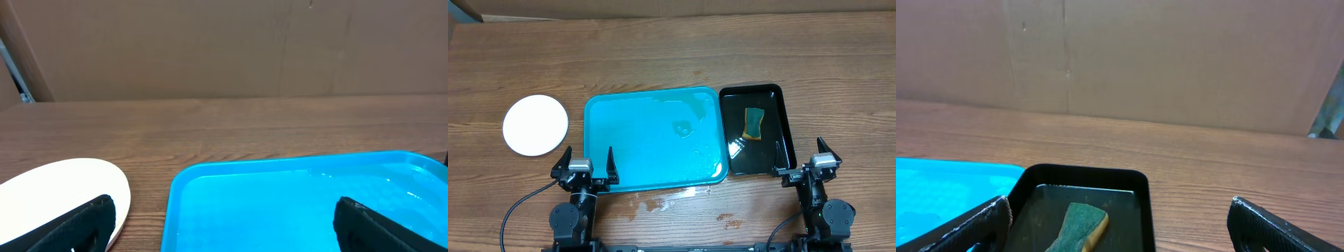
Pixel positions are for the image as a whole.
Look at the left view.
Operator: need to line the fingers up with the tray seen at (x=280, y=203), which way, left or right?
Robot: right
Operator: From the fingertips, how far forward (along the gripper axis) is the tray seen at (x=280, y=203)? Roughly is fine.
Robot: 6in
